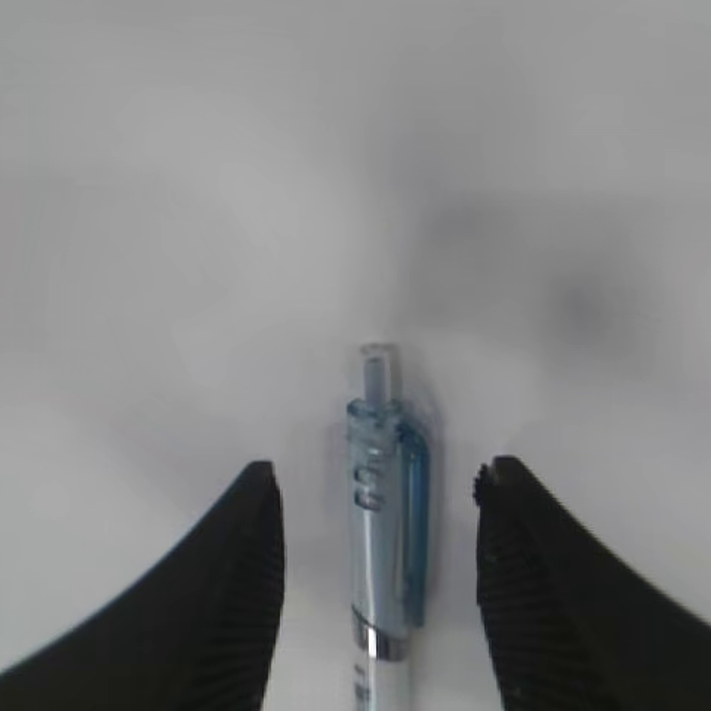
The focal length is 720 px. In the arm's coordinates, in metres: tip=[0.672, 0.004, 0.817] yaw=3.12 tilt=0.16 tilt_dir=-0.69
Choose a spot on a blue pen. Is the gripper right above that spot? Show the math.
Blue pen: pixel (388, 455)
Spot straight below the gripper: (385, 442)
Error right in the picture ≈ 0.000 m
Error up in the picture ≈ -0.002 m
Picture right, in the arm's axes = (cos(yaw), sin(yaw)) = (cos(3.12), sin(3.12)) = (-1.000, 0.022)
Picture up, in the arm's axes = (-sin(yaw), cos(yaw)) = (-0.022, -1.000)
Move = error right * picture right + error up * picture up = 0.000 * (-1.000, 0.022) + (-0.002) * (-0.022, -1.000) = (0.000, 0.002) m
Target = tip + move = (0.672, 0.004) + (0.000, 0.002) = (0.672, 0.006) m
Length of the move = sqrt(0.000^2 + 0.002^2) = 0.002 m
Lined up (within 0.02 m)? 0.002 < 0.02, so yes
